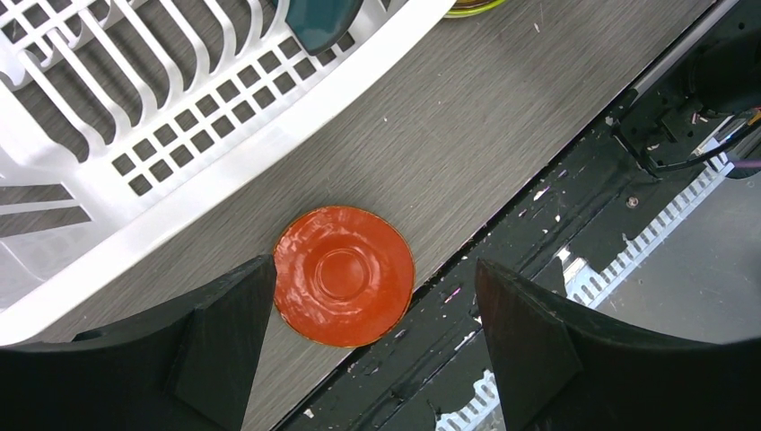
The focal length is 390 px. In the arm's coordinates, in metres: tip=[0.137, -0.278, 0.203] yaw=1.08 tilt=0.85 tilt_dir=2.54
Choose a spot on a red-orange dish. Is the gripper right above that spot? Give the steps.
Red-orange dish: pixel (345, 264)
Where the gripper would land: (350, 233)
Gap right in the picture ≈ -0.004 m
Gap up in the picture ≈ -0.026 m
Picture right, in the arm's axes = (cos(yaw), sin(yaw)) = (cos(1.08), sin(1.08)) = (0.471, 0.882)
Picture up, in the arm's axes = (-sin(yaw), cos(yaw)) = (-0.882, 0.471)
Move = gap right × picture right + gap up × picture up = -0.004 × (0.471, 0.882) + (-0.026) × (-0.882, 0.471) = (0.021, -0.016) m
New position = tip + move = (0.137, -0.278) + (0.021, -0.016) = (0.158, -0.294) m
Distance to move = √(0.021² + (-0.016)²) = 0.026 m
Lined up (within 0.02 m)? 0.026 ≥ 0.02, so no
